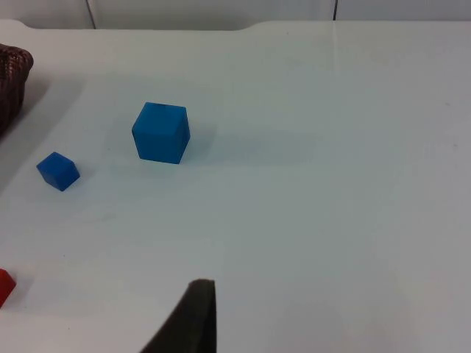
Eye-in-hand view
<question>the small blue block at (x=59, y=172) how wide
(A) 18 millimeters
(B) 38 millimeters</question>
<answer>B</answer>
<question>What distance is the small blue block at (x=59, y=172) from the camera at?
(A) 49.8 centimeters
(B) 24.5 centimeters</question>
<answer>A</answer>
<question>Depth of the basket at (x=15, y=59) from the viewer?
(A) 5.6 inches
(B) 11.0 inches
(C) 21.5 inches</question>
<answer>C</answer>
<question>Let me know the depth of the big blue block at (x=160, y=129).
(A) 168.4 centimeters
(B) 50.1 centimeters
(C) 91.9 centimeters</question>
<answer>B</answer>
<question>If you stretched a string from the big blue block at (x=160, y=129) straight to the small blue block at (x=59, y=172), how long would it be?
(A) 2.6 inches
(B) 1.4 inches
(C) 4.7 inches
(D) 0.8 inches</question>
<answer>C</answer>
